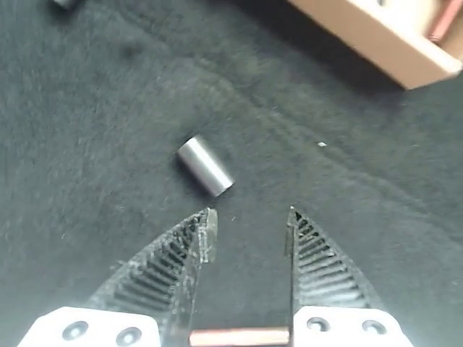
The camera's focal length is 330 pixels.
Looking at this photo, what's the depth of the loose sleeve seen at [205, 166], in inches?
About 7.5 in

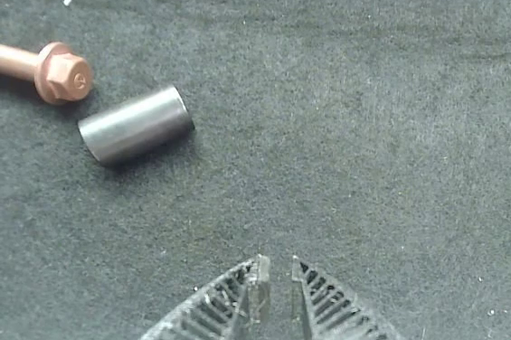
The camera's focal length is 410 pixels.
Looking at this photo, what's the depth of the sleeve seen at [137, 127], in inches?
About 5.7 in

